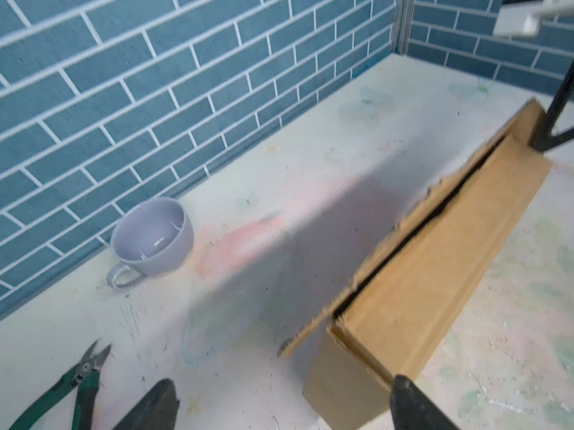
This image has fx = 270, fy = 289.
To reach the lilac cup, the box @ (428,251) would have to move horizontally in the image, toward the left.
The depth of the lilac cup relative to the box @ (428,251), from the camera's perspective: farther.
